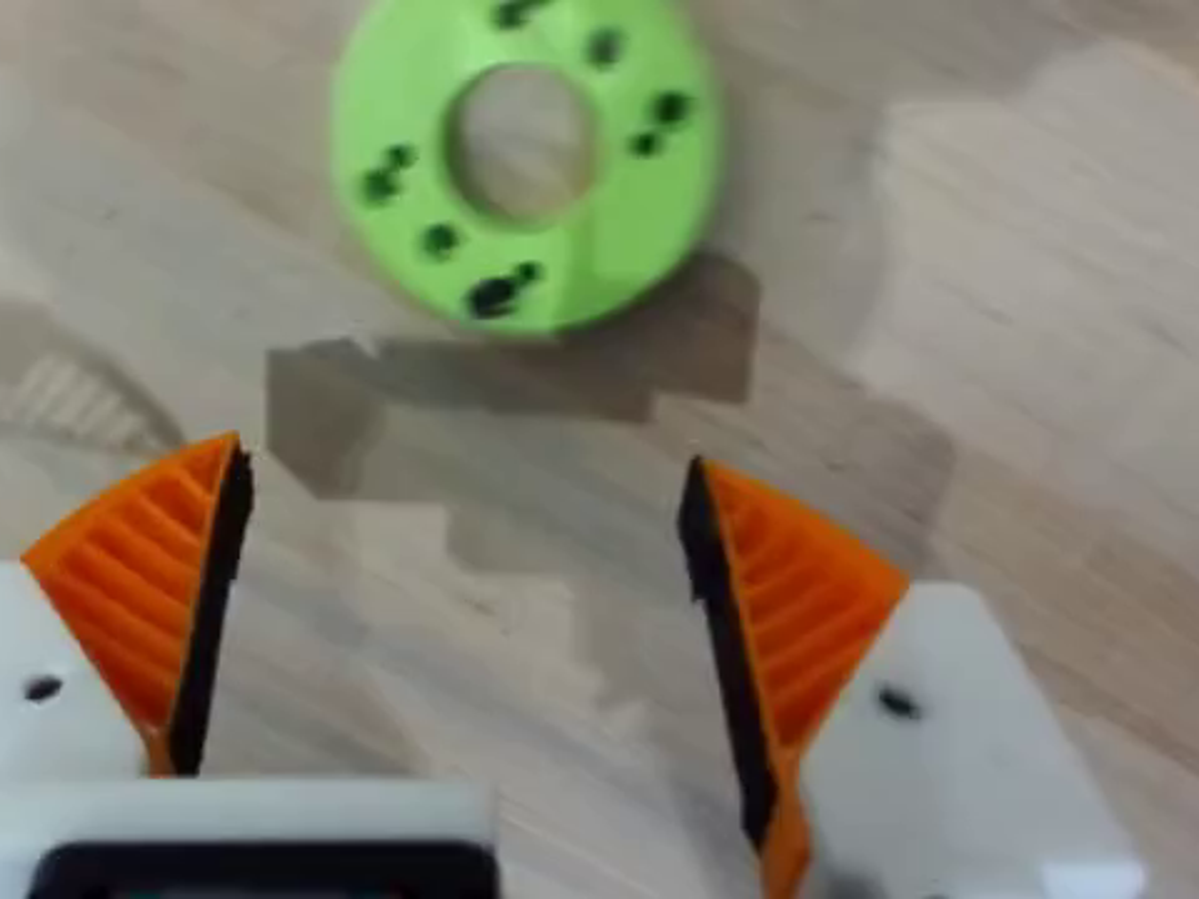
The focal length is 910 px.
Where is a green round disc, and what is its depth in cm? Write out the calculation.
Location: (513, 275)
Edge pixels: (333, 167), (720, 167)
Size in the image = 720 - 333 = 387 px
True size ≈ 9.0 cm
Depth = focal length * true size / size in the image = 910 * 9.0 / 387 = 21.2 cm
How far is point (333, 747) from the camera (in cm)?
30.8
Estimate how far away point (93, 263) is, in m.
0.26
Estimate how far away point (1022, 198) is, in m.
0.22
